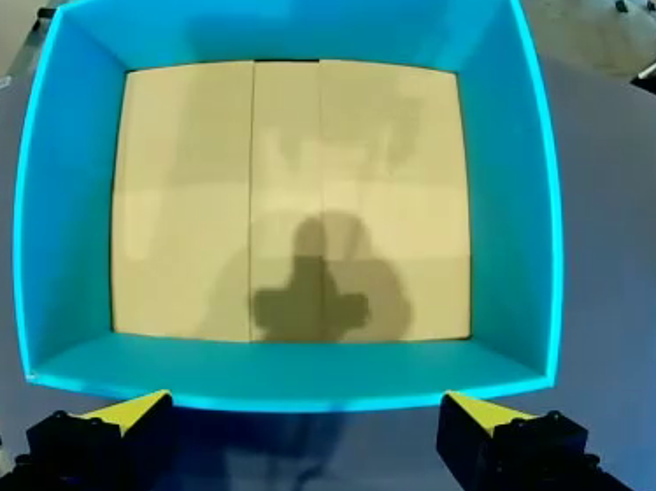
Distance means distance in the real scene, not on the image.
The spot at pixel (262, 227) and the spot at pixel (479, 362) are 22 cm apart.
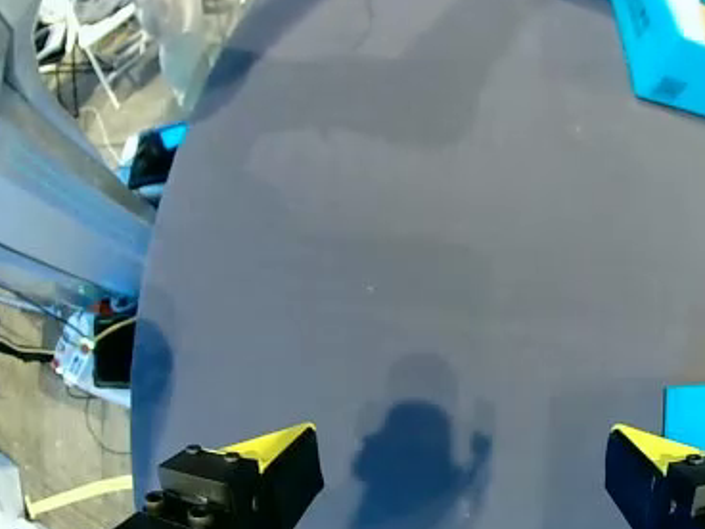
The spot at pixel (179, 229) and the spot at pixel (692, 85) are 72 cm apart.
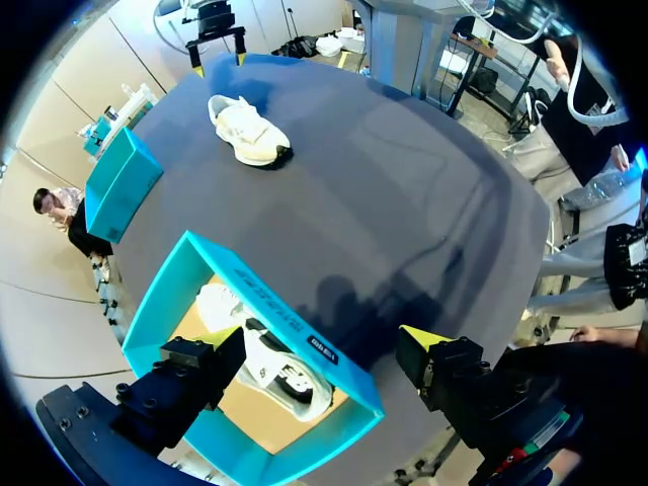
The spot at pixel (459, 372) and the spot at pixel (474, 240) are 41 cm apart.
